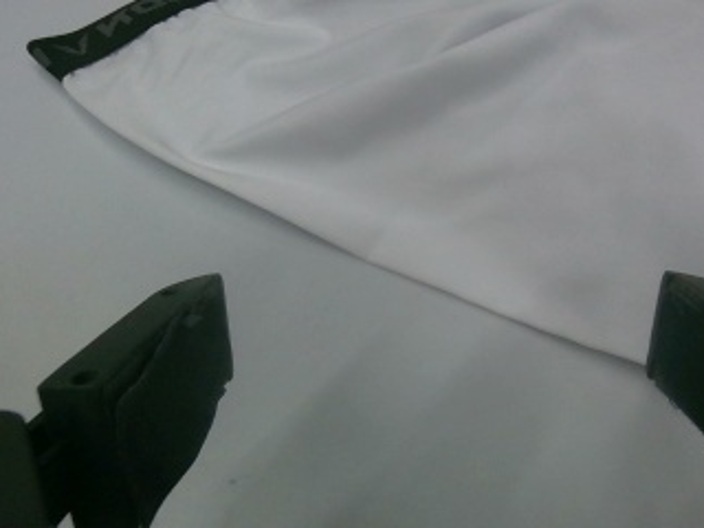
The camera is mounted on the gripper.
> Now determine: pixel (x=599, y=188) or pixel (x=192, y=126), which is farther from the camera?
pixel (x=192, y=126)
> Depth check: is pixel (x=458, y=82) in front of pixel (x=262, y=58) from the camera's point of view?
yes
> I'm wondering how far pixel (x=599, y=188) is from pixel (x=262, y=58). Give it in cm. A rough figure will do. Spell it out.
fifteen centimetres
